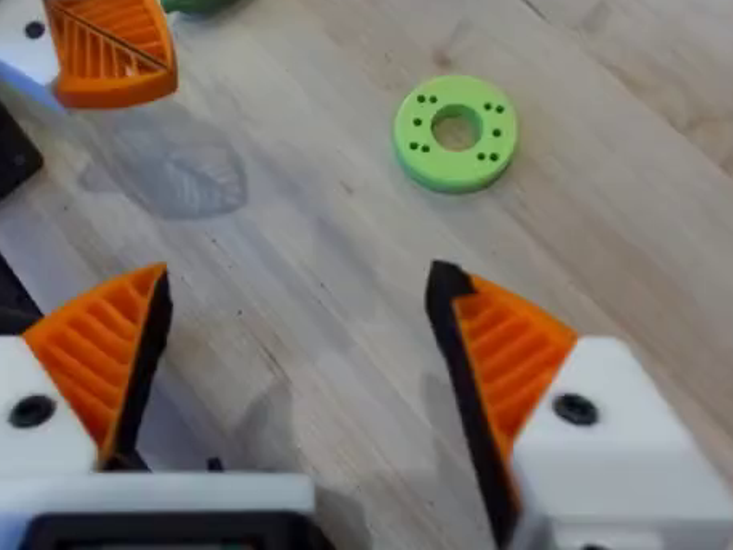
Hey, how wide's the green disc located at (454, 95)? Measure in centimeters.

About 8.8 centimeters

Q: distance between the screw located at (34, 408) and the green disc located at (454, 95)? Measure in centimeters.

About 36.8 centimeters

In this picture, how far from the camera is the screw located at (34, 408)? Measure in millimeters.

About 169 millimeters

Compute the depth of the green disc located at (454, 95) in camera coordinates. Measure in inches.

About 17.2 inches

